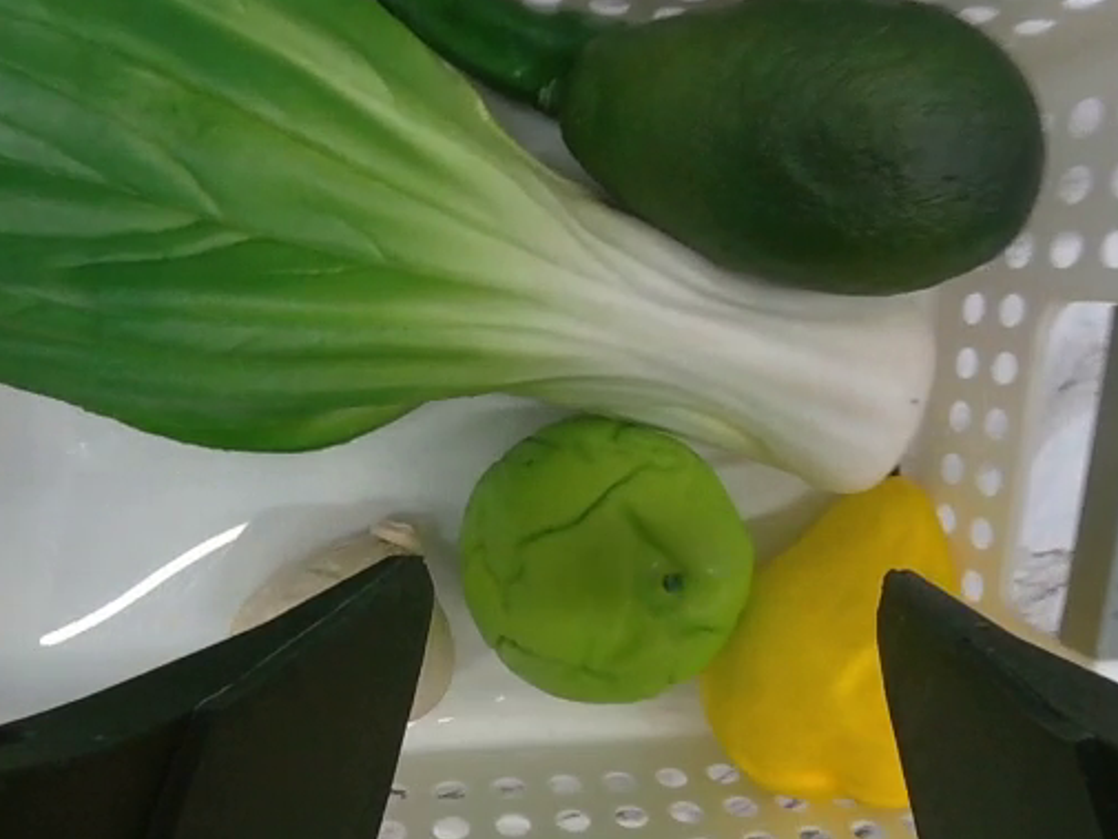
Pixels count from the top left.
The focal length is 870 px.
Question: Does a 120 mm opening suffice to grasp the round green toy fruit seen at (605, 543) across its width?
Answer: yep

